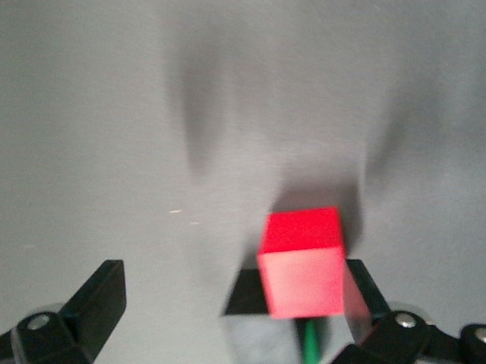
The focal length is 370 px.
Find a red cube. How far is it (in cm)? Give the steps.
Location: (300, 258)
Edge pixels: (296, 210), (307, 316)
Span in pixels = √((307 − 296)² + (316 − 210)²) = 107 px
Actual span ≈ 4.8 cm
Depth = focal length × actual span / span in pixels = 370 × 4.8 / 107 = 16.6 cm
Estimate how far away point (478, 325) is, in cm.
10.2
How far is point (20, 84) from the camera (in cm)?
19.7
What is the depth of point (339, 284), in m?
0.156
